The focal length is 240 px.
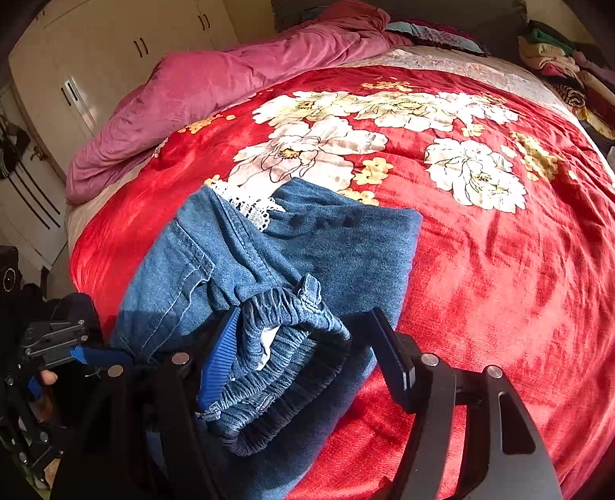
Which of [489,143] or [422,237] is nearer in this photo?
[422,237]

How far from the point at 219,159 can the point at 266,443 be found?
0.301m

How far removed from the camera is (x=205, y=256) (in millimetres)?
138

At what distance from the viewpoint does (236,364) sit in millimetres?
100

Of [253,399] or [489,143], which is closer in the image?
[253,399]

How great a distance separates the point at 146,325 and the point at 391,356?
142mm

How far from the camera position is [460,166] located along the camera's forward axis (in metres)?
0.184

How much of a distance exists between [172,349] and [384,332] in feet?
0.380

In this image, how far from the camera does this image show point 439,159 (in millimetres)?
193

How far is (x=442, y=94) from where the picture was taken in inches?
11.68

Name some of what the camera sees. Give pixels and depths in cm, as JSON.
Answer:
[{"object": "red floral blanket", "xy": [484, 268], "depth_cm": 12.5}, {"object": "pants", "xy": [277, 264], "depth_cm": 13.6}, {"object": "elastic waistband", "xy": [285, 319], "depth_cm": 10.5}]

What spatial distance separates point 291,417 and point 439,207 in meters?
0.173

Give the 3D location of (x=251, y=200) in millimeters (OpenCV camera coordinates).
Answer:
(-42, -37, 172)

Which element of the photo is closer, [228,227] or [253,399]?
[253,399]

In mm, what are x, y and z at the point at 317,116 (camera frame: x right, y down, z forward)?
(13, -182, 290)

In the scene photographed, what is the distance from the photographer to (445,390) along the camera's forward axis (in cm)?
5.5

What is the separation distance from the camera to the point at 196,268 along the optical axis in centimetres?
13.5

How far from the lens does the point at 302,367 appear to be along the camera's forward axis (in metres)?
0.108
